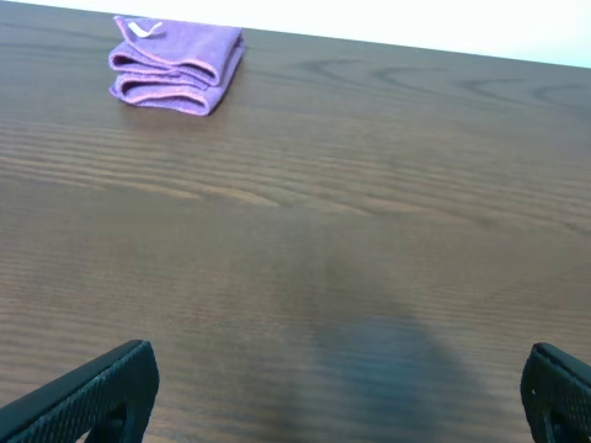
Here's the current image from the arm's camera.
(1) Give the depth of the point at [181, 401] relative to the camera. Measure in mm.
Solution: 217mm
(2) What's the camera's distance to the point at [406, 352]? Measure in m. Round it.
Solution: 0.24m
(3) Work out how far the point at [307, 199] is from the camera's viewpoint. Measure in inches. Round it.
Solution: 13in
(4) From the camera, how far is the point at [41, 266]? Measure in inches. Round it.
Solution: 11in
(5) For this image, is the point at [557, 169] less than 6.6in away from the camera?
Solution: no
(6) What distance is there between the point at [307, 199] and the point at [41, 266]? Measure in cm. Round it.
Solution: 19cm
